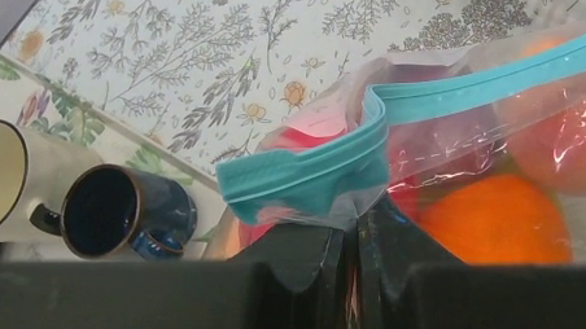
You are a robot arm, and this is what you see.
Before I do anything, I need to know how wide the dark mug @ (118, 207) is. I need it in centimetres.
~5.1 centimetres
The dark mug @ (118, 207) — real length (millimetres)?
~93 millimetres
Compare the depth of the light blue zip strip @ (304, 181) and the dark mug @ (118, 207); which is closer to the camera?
The light blue zip strip
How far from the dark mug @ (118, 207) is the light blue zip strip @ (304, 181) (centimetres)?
~31.2 centimetres
